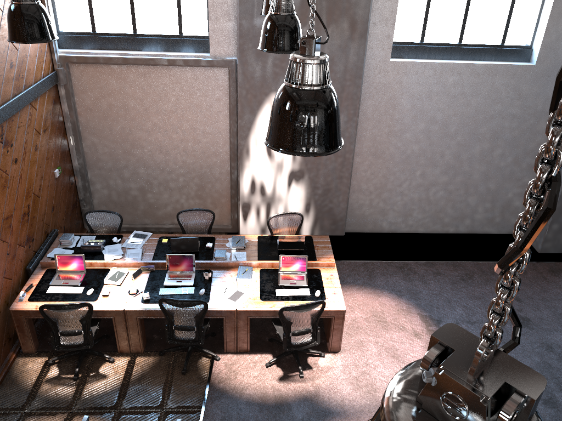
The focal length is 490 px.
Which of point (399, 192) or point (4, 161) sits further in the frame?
point (399, 192)

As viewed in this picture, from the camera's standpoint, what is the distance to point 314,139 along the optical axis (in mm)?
2522

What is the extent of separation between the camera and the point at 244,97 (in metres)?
7.46

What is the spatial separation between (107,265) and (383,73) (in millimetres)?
5063

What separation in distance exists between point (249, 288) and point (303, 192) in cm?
248

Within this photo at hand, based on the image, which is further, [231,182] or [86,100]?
[231,182]

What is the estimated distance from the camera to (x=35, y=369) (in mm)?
6030

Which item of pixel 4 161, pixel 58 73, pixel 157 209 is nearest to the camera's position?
pixel 4 161

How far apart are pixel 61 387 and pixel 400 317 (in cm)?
458

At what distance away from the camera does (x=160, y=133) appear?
8.04m

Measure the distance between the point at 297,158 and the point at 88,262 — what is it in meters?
3.57

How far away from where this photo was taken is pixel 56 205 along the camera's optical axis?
24.7ft

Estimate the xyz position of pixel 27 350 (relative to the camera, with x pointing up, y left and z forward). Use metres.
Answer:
(-1.78, 3.23, 6.22)

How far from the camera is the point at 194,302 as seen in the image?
18.6 feet

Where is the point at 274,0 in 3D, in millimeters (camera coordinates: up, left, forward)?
(1927, 63, 4456)

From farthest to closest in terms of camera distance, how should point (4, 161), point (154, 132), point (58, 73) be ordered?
point (154, 132) > point (58, 73) > point (4, 161)

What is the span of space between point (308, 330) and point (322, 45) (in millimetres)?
4078

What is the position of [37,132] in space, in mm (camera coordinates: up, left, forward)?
(1089, 3421, 6824)

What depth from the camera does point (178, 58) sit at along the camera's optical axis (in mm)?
7407

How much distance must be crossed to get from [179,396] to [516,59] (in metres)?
7.13

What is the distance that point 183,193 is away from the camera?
28.2 ft

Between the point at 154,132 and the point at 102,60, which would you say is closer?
the point at 102,60

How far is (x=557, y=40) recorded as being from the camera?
7.56 meters
